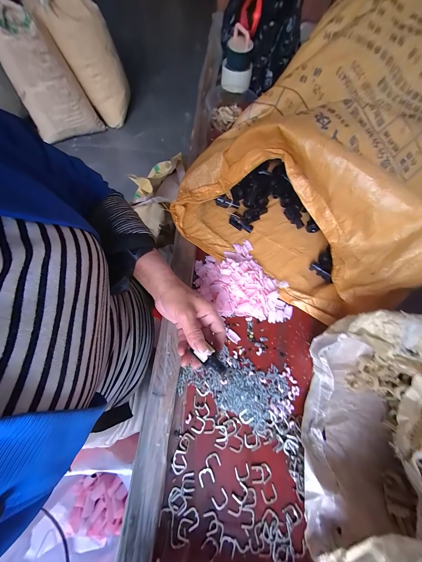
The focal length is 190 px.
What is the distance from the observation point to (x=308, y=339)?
334mm

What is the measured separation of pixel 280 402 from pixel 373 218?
1.040ft

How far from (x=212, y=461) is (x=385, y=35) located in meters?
0.843

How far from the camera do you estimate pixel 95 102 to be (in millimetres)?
1391

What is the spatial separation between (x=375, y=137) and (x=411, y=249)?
220mm

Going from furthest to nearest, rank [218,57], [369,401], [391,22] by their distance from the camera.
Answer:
[218,57]
[391,22]
[369,401]

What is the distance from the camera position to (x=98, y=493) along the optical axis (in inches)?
25.89

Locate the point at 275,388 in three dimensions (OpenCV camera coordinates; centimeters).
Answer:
(10.2, 17.1, 30.0)

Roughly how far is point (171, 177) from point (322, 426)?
1.232m

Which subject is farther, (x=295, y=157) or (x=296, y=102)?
(x=296, y=102)

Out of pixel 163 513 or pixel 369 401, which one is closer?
pixel 163 513

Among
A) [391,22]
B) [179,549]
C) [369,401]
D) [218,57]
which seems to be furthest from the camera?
[218,57]

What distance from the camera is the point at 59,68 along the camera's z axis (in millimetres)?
1148

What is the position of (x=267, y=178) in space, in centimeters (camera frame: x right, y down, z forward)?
(12.8, -23.1, 42.7)

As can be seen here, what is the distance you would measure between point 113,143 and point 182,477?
201.4 cm

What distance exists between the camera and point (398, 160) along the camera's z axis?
1.145ft

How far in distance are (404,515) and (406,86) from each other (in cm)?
75.4

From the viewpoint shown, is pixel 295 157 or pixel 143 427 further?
pixel 295 157

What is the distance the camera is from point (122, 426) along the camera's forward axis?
1.102 ft

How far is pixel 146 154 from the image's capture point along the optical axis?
1501 mm

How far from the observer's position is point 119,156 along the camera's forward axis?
5.098ft

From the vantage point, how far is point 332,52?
374mm

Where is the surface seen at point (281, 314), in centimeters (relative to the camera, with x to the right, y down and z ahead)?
(12.8, 6.1, 34.6)
